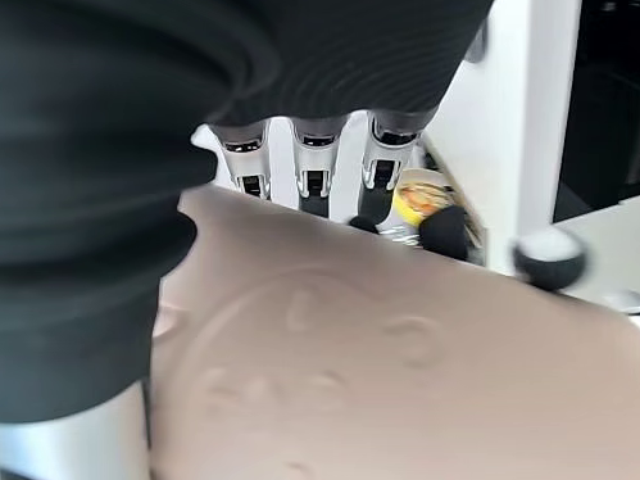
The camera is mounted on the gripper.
Where along the depth axis is pixel (x=222, y=401), counting from the camera?
0.078 metres
Where along the depth axis is pixel (x=378, y=100), counting from the camera?
0.091 metres
Where along the depth axis is pixel (x=331, y=227), counting from the camera?
0.102 metres
Where along the depth axis is pixel (x=435, y=39), counting from the camera?
0.077 metres
Where along the depth axis is pixel (x=346, y=0), counting from the camera?
0.066 metres
Where along the depth axis is pixel (x=275, y=12), counting from the camera?
0.063 metres
Length of the straight line joining pixel (x=254, y=402) and pixel (x=378, y=100)?
0.069 metres
